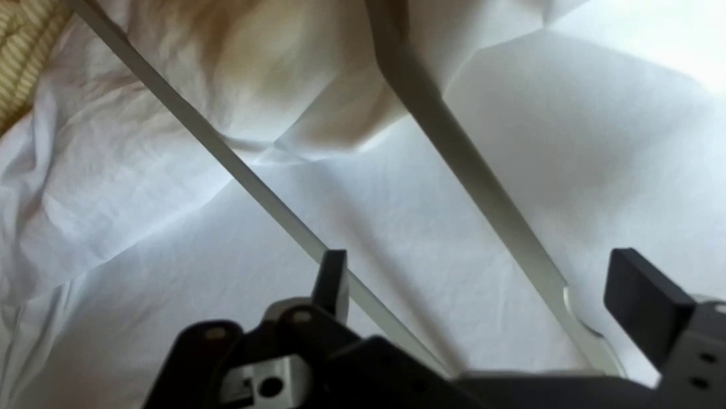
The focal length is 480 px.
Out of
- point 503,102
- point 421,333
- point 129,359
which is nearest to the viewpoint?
point 503,102

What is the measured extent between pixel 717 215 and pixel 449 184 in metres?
0.101

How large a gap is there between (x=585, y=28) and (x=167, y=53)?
0.185 meters

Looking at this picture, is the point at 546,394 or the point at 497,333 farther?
the point at 497,333

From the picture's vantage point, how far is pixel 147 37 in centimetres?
24.3

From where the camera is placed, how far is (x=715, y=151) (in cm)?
16.4

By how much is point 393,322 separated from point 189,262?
7.23 inches

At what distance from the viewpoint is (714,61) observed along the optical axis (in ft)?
0.514

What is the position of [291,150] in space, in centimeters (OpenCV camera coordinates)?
(-3.6, -2.8, 25.1)

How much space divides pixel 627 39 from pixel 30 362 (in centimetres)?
59.0

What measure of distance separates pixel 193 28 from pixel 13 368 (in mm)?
477

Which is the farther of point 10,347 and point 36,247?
point 10,347

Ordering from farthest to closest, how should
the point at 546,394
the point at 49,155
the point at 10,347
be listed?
1. the point at 10,347
2. the point at 49,155
3. the point at 546,394

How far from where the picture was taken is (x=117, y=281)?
1.380 ft

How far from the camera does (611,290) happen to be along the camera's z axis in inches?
6.04

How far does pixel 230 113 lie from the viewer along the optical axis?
0.234 m

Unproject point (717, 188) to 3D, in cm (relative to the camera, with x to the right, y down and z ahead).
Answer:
(12.5, -0.6, 16.4)

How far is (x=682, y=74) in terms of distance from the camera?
164 millimetres

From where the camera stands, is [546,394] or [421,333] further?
[421,333]

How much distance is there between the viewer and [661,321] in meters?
0.125

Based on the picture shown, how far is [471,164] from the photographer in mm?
203

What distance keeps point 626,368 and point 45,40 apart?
42.0 cm

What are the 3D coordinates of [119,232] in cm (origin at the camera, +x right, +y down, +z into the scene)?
(-17.9, 2.1, 36.8)
